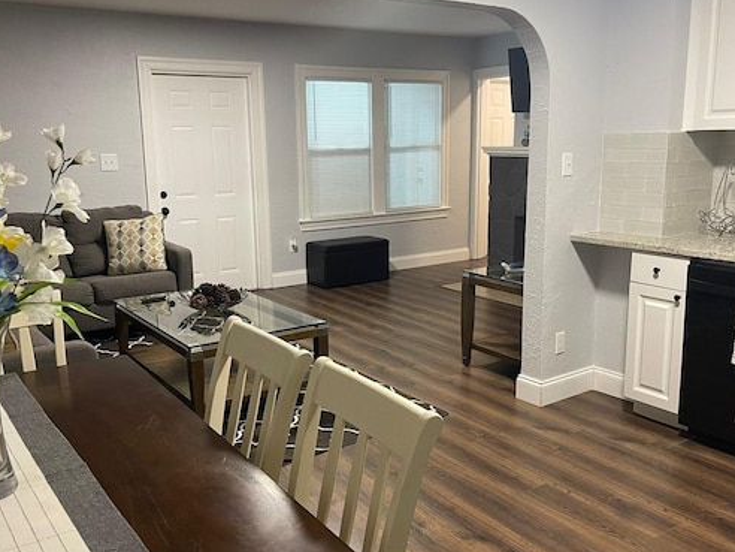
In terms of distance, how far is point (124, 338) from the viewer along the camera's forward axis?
4.48 m

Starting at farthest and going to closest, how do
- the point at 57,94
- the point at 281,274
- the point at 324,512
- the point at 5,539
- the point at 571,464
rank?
1. the point at 281,274
2. the point at 57,94
3. the point at 571,464
4. the point at 324,512
5. the point at 5,539

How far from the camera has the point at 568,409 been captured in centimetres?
378

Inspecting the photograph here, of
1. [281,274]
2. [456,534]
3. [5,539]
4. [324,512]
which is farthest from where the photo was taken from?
[281,274]

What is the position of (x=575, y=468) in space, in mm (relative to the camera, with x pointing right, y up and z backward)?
(899, -832, -3101)

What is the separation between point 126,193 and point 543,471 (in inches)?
170

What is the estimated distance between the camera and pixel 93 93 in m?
5.74

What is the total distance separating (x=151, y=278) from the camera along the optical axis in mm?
5184

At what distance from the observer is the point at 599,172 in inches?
150

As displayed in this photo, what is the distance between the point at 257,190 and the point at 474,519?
4.54 m

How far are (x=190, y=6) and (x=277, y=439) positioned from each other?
472 centimetres

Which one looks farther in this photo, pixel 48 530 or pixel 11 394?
pixel 11 394

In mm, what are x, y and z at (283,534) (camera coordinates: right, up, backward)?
(-144, -439, -1221)

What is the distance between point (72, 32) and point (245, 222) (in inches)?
83.4

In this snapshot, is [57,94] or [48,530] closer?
[48,530]

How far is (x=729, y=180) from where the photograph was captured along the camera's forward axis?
3.69 meters

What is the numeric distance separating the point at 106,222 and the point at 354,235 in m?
2.73

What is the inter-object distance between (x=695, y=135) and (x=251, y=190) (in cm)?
409

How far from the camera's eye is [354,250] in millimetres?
6915

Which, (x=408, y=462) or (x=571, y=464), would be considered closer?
(x=408, y=462)

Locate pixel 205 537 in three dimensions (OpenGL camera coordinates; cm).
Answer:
(-27, -44, -121)

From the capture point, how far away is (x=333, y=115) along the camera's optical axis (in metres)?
7.11

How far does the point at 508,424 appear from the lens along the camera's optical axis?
3584 mm
